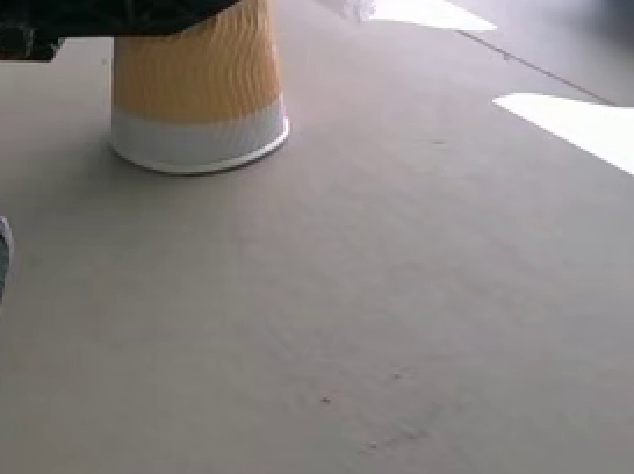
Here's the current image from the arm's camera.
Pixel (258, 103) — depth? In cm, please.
35.5cm
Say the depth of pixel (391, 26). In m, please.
0.465m
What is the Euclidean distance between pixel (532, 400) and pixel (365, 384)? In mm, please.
43mm
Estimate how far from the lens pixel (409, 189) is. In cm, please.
33.6cm
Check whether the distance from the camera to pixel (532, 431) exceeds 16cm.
Yes
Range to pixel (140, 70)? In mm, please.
340mm
